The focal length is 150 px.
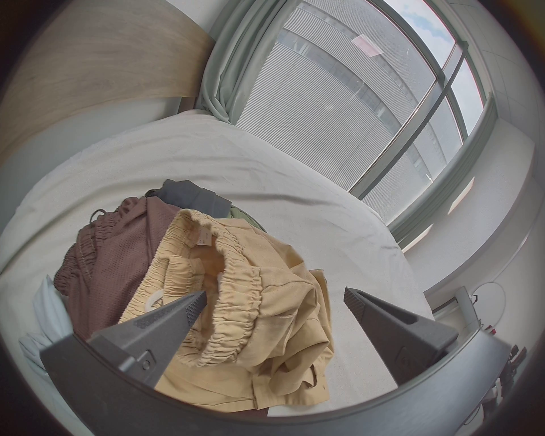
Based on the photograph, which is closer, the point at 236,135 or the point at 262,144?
the point at 236,135

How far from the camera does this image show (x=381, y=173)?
1156mm

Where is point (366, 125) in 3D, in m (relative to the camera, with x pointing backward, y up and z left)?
(-1.001, 0.796, -0.814)

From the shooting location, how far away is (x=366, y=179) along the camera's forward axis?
4.227 feet

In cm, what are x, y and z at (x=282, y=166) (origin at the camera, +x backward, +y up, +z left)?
(-75.2, 27.2, -5.6)

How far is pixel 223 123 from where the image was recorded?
0.815 meters

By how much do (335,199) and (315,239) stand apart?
50.0 centimetres

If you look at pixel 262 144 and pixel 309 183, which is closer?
pixel 309 183

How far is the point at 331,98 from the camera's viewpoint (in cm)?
88.5

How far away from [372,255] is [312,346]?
64.9 cm

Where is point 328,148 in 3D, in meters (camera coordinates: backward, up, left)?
(-1.151, 0.594, -0.482)

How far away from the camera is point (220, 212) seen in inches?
10.15

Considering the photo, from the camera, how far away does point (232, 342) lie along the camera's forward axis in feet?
0.242

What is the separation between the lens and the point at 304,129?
104.4 cm

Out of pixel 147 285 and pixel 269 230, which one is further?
pixel 269 230

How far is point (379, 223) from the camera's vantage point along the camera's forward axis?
1.136 m

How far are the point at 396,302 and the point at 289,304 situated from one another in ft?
2.136

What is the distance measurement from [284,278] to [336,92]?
4.369ft

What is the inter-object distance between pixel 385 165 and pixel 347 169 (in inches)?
14.63

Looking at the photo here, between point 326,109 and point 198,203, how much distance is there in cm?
120.9

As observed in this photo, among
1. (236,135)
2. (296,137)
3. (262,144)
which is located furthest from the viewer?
(296,137)

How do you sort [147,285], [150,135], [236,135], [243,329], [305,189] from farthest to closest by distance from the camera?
[236,135], [305,189], [150,135], [147,285], [243,329]

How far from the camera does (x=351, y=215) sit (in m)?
0.809
